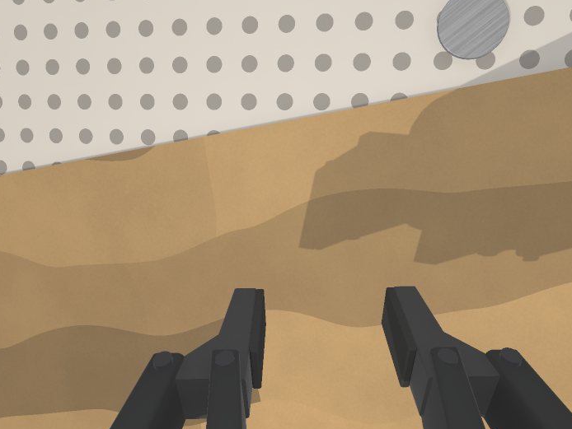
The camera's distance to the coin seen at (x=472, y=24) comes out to 12.6 cm.
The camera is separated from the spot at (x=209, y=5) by 14.2 cm.
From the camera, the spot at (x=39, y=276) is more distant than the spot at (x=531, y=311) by 3.2 cm.
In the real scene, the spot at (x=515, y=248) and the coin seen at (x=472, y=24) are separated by 8.1 cm, point to point.
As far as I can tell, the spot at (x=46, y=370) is 17.2 cm from the camera.
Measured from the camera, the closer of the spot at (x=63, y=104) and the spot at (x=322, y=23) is the spot at (x=322, y=23).
